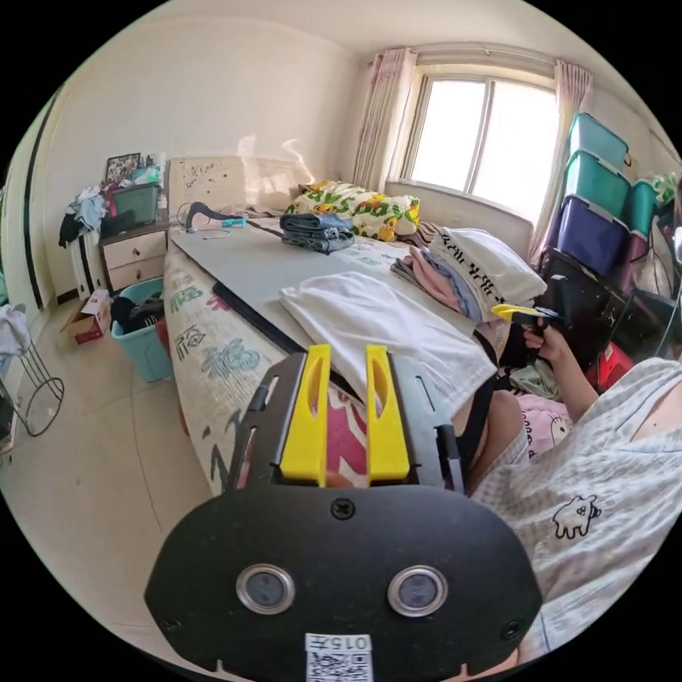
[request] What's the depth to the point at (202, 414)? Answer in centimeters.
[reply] Approx. 26.5 cm.
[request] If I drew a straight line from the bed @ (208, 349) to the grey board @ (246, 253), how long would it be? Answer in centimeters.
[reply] Approx. 62.6 cm.
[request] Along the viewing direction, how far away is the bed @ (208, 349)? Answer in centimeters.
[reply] Approx. 34.8 cm.
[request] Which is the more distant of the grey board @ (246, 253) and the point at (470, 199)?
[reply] The point at (470, 199).
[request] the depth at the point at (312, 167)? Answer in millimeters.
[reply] Approx. 2328 mm.
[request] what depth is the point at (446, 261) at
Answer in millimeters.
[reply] Approx. 752 mm.
